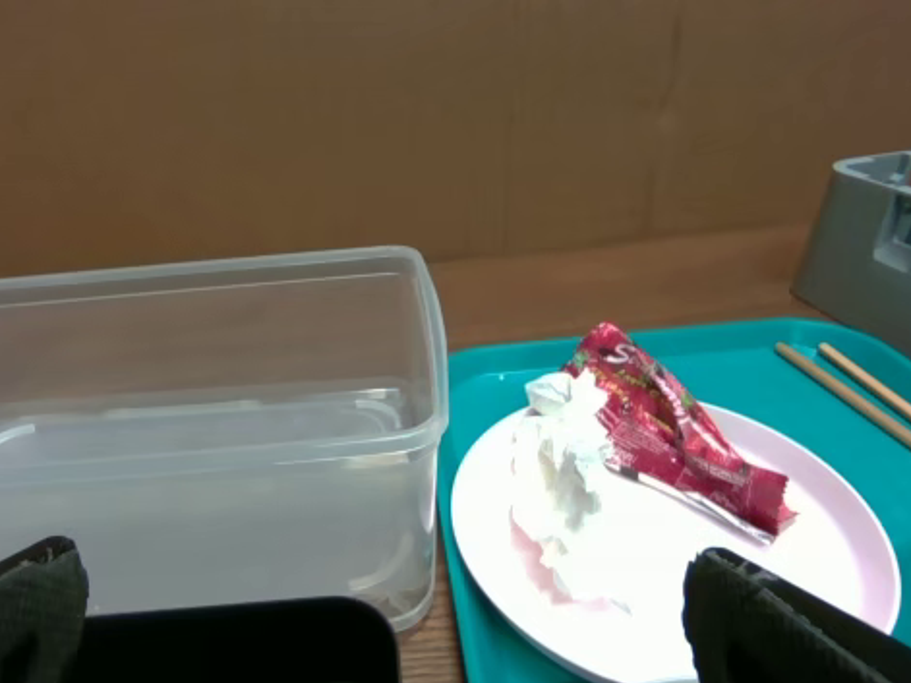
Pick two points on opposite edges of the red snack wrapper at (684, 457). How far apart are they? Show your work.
Actual size ≈ 12.7 cm
Edge pixels: (574, 358), (773, 536)
Size in the image = √((773 - 574)² + (536 - 358)²) = 267 px
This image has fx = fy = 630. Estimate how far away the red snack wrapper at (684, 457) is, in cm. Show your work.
Distance from the camera = focal length · actual size / size in the image = 630 · 12.7 / 267 = 30.0 cm
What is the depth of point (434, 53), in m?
0.529
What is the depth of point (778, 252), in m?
0.578
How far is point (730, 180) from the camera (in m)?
0.607
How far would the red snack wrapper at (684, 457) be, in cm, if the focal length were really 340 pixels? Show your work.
Distance from the camera = focal length · actual size / size in the image = 340 · 12.7 / 267 = 16.2 cm
